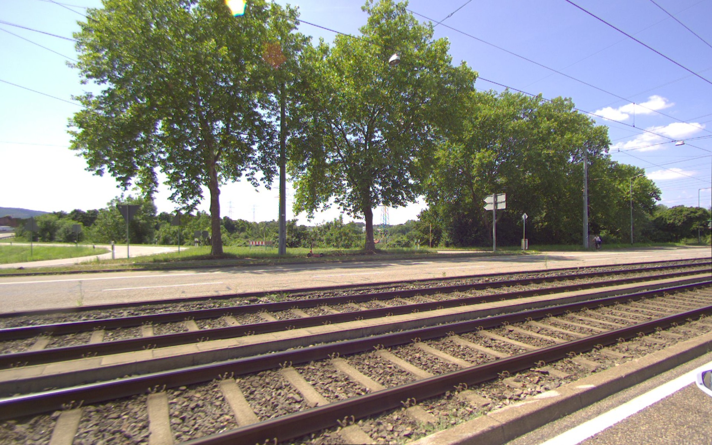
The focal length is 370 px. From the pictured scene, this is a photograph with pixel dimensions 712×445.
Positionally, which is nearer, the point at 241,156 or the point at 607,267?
the point at 607,267

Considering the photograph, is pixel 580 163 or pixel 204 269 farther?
pixel 580 163

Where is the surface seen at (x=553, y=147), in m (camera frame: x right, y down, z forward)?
(19.60, -7.55, 36.76)

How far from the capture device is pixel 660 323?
6.35 m

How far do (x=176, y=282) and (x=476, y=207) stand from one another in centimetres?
3970

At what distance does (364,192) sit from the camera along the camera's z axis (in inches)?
972

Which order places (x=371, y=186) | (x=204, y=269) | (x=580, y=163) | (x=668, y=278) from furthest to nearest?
(x=580, y=163) > (x=371, y=186) > (x=204, y=269) > (x=668, y=278)

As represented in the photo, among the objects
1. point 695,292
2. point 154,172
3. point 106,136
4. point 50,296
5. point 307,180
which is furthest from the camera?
point 307,180

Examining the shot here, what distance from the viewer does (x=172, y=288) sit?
31.5ft

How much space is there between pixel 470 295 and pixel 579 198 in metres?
52.5

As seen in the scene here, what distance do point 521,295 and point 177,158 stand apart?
18088 millimetres

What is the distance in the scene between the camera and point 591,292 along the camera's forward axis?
9.27 metres

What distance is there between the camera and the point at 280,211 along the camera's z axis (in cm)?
2563

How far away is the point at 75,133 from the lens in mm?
17071

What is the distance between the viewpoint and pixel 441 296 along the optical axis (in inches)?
356

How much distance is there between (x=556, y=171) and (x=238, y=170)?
33162 mm

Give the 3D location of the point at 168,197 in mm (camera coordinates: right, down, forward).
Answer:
(-10485, -1489, 20143)

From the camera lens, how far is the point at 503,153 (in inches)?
1524

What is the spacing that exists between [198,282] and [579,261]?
1744cm

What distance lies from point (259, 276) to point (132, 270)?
242 inches

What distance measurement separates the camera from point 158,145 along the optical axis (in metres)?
21.1

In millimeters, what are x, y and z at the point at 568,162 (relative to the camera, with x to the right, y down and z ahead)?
(24441, -7016, 42602)

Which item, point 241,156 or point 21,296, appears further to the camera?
point 241,156
